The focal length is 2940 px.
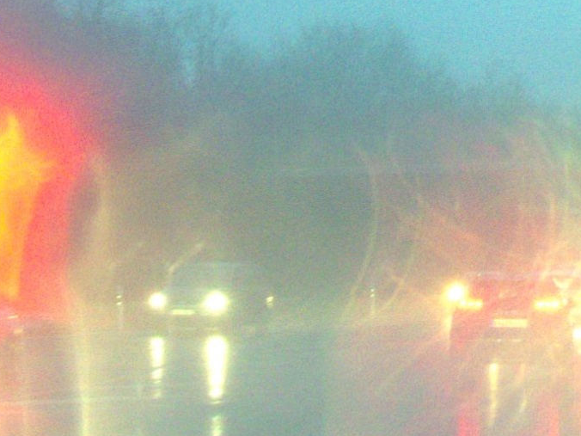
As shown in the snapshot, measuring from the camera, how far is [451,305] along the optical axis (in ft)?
137

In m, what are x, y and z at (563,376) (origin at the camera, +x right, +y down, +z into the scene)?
(3.84, 2.22, 41.37)

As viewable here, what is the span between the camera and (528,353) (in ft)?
136

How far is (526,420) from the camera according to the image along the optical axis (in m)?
41.4

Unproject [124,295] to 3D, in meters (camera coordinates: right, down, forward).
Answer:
(-3.94, 1.82, 70.09)

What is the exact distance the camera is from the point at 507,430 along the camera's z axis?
4132 cm

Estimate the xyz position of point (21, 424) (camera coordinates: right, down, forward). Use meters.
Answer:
(-1.62, 1.24, 17.84)

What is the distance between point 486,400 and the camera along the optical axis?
41.6 m

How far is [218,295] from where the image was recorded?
66.9 meters

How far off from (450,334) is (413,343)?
543 millimetres

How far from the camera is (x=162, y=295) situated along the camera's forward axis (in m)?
70.1

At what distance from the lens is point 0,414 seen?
17812mm

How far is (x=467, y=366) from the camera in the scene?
41632 mm
